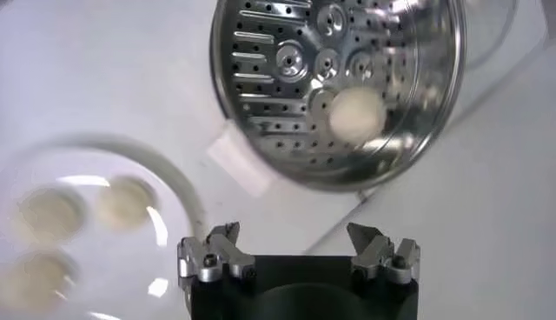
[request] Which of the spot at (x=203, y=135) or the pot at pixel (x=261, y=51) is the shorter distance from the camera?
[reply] The pot at pixel (x=261, y=51)
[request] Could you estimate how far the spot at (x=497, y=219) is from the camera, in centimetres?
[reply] 71.4 centimetres
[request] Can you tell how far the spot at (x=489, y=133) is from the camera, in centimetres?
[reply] 65.3 centimetres
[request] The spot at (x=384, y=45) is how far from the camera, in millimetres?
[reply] 386 millimetres
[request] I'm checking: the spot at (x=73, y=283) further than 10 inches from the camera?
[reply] Yes
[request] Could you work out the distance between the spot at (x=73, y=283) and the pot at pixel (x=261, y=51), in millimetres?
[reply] 468 millimetres
